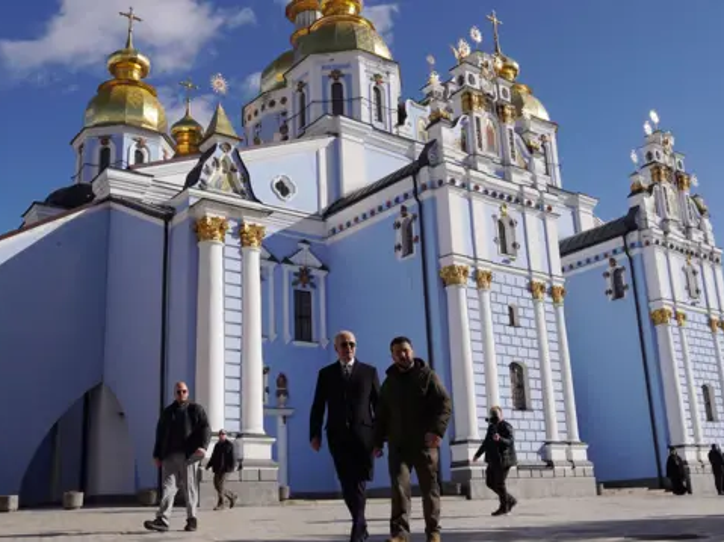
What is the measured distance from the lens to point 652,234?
86.1ft

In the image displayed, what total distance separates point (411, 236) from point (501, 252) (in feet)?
7.73

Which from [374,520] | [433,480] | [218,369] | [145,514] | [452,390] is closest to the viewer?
[433,480]

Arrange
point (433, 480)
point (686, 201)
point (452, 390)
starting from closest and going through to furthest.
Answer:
point (433, 480), point (452, 390), point (686, 201)

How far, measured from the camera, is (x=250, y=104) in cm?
3316

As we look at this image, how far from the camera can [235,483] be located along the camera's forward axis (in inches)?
621

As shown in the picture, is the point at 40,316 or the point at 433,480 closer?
the point at 433,480

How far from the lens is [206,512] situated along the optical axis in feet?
43.5

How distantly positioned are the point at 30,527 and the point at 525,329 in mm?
13710

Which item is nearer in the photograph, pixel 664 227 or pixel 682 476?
pixel 682 476

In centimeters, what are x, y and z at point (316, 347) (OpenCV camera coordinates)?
(-119, 203, 2242)

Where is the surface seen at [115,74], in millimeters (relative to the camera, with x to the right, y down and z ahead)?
(-9592, -7659, 33486)

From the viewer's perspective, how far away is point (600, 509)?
37.2 feet

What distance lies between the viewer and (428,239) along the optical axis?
20.7 metres

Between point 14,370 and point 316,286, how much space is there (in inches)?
312

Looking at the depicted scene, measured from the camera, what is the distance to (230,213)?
17538 mm

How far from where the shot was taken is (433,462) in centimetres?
656

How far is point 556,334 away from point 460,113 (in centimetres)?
648

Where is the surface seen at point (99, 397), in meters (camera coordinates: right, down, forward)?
(-6.13, 2.96, 20.08)

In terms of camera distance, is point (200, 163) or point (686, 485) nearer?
point (200, 163)

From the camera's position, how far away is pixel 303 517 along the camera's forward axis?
11.4 m

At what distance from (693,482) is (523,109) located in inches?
693

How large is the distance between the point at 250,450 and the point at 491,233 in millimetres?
8718
